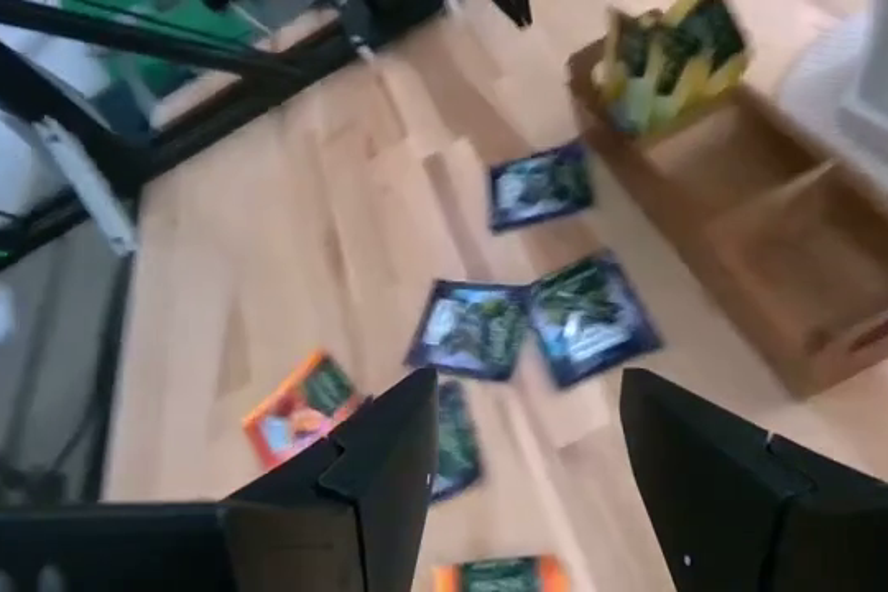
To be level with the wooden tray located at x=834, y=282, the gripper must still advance 158 mm.
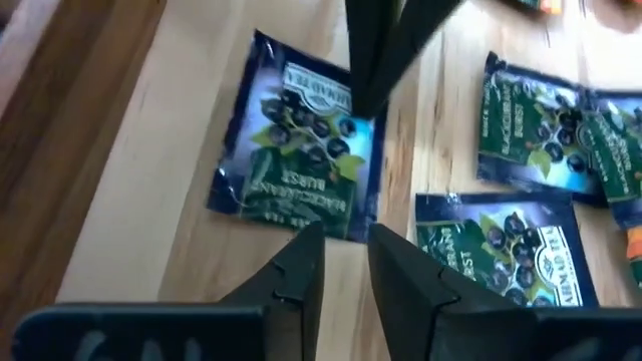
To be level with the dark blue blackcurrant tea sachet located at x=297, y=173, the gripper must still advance 26 mm.
